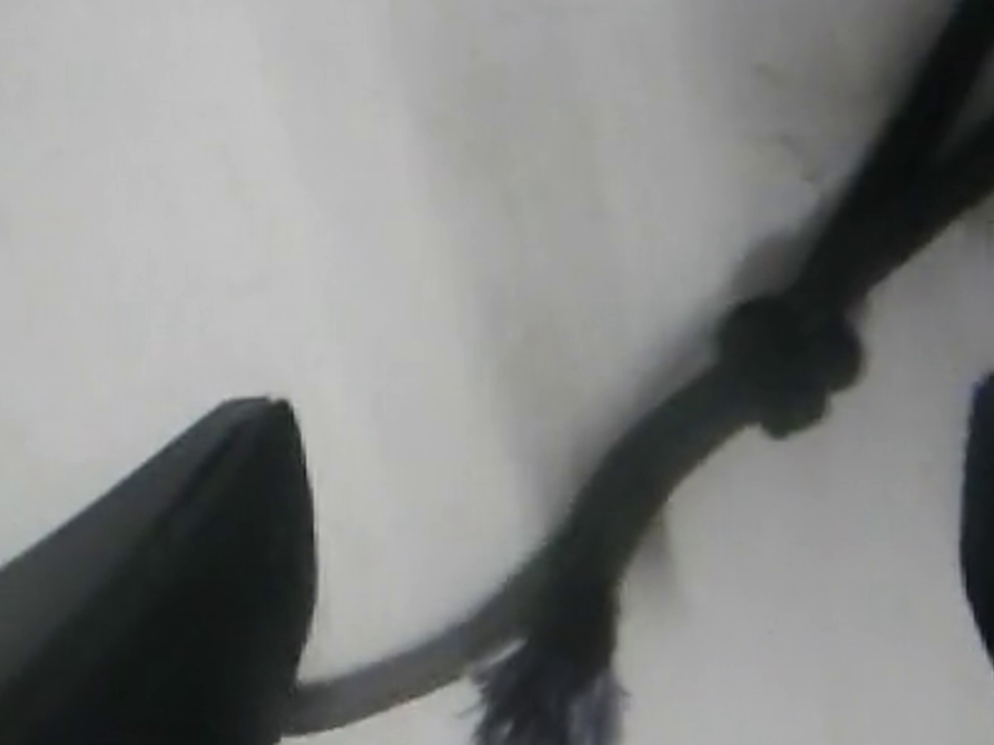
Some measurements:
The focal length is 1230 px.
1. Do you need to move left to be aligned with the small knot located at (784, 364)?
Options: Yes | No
No
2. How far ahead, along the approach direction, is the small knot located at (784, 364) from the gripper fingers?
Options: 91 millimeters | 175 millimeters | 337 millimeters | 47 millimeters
47 millimeters
